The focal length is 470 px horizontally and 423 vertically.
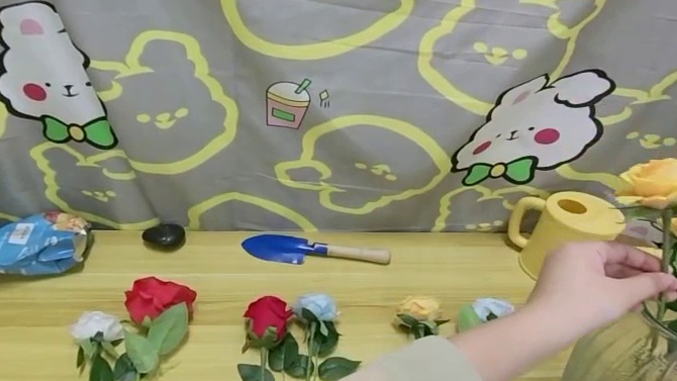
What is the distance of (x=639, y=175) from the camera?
1.116 feet

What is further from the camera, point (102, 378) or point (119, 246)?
point (119, 246)

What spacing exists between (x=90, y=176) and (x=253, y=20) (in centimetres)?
32.8

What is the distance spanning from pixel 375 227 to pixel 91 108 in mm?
427

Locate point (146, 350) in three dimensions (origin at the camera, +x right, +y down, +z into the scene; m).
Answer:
(-0.199, 0.184, 0.474)

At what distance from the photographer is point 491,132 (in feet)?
2.074

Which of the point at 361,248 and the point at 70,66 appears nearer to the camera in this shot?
the point at 70,66

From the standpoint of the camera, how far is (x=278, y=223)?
27.83 inches

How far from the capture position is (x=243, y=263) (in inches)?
25.21

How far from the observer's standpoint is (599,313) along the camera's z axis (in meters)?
0.315

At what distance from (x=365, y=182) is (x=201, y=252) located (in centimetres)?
25.5

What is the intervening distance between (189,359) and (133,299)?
0.099 meters

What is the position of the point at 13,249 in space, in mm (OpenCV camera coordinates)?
(-404, 81, 564)

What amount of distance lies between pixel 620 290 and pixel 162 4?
0.503 m

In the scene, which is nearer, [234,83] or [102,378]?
[102,378]

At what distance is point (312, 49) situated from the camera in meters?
0.529

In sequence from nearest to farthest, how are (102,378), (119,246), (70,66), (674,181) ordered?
(674,181), (102,378), (70,66), (119,246)

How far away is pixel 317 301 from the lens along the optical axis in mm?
540

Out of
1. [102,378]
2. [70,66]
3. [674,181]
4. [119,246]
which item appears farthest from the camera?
[119,246]

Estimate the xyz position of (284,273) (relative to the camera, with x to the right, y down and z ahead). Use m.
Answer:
(-0.073, 0.125, 0.628)

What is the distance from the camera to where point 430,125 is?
599mm

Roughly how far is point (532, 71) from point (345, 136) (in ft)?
0.765

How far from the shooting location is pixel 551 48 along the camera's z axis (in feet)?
1.782
